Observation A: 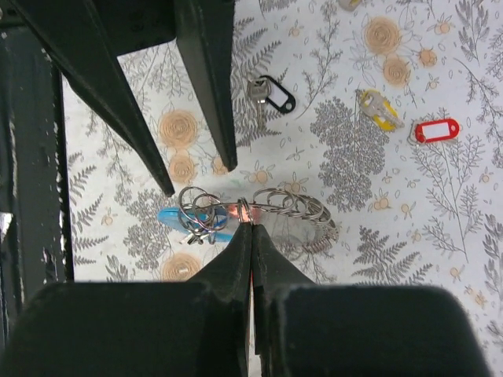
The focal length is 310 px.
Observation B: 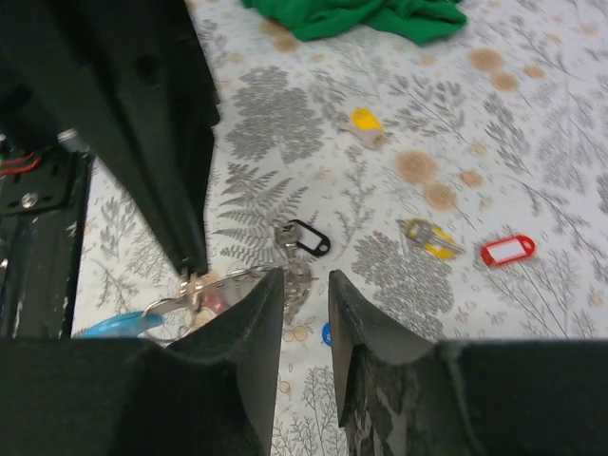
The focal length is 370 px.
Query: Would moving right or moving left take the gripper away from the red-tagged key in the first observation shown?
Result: left
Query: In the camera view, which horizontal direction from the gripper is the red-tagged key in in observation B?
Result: right
